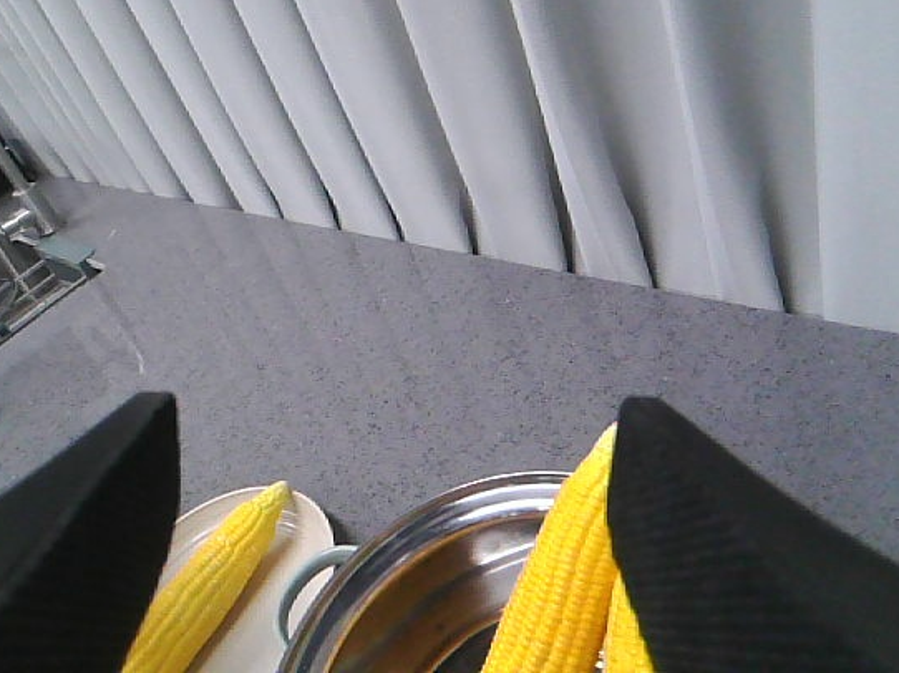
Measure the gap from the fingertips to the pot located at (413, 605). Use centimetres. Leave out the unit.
37.0
